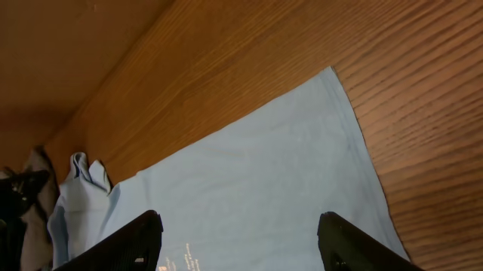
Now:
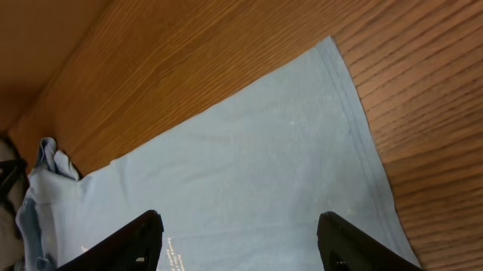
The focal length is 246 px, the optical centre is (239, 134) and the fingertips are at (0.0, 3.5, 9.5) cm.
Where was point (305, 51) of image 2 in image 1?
[309, 79]
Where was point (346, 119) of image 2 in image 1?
[345, 136]
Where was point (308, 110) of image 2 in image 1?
[312, 128]
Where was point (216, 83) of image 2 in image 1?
[233, 104]
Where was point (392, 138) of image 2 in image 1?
[385, 153]
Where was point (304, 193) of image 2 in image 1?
[309, 203]
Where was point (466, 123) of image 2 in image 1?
[447, 139]
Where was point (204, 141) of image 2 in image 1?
[221, 155]
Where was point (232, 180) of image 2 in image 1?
[244, 190]
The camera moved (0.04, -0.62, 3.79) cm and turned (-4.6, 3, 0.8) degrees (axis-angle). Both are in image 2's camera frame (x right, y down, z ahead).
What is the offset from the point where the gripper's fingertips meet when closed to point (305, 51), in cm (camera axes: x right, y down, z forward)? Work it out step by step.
In image 1: (309, 79)
Lens distortion: small
With the camera's turn undone = (309, 79) rotated by (4.6, -3, -0.8) degrees = (296, 58)
Shift in x = 296 - 305 = -9 px, too small to triangulate
Estimated depth ≈ 23.3 cm
Right of the camera = (x - centre x) · depth / focal length = (305 - 239) · 23.3 / 246 = 6.3 cm
Down from the camera = (y - centre y) · depth / focal length = (51 - 134) · 23.3 / 246 = -7.9 cm
From the fingertips = (right, down, depth) - fingertips = (6.3, -7.9, 23.3) - (0.0, 3.5, 9.5) = (6.3, -11.4, 13.8) cm
Would closing now pinch that exact spot? no
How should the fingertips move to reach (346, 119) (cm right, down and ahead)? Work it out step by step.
In image 1: (345, 136)
Lens distortion: small
With the camera's turn undone = (345, 136) rotated by (4.6, -3, -0.8) degrees = (330, 115)
Shift in x = 330 - 346 = -16 px
Pixels from centre = 330 - 239 = 91 px
Depth = (focal length · move right - pixels from centre · move ahead) / shift = (246 · 0.04 - 91 · 3.79) / (-16) = (9.84 - 344.89) / (-16) = -335.05 / (-16) = 20.9 cm
Right of the camera = (x - centre x) · depth / focal length = (346 - 239) · 20.9 / 246 = 9.1 cm
Down from the camera = (y - centre y) · depth / focal length = (119 - 134) · 20.9 / 246 = -1.3 cm
From the fingertips = (right, down, depth) - fingertips = (9.1, -1.3, 20.9) - (0.0, 3.5, 9.5) = (9.1, -4.8, 11.4) cm
Would closing now pinch that exact spot? no
